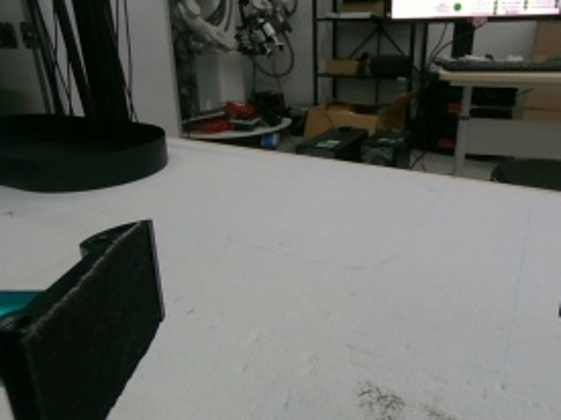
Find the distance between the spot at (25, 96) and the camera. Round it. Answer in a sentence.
It's roughly 1.7 meters from the lens.
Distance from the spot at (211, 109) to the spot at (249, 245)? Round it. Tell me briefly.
2.6 meters
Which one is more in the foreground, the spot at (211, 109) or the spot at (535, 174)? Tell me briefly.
the spot at (535, 174)
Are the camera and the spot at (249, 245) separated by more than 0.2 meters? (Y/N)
Y.
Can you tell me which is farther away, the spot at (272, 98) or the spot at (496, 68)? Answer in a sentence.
The more distant is the spot at (272, 98).
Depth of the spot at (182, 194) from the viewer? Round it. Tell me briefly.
Roughly 0.4 meters.
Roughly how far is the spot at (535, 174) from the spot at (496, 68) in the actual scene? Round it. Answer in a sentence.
My estimate is 0.4 meters.
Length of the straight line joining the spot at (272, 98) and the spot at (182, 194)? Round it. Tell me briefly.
About 2.8 meters, straight-line.
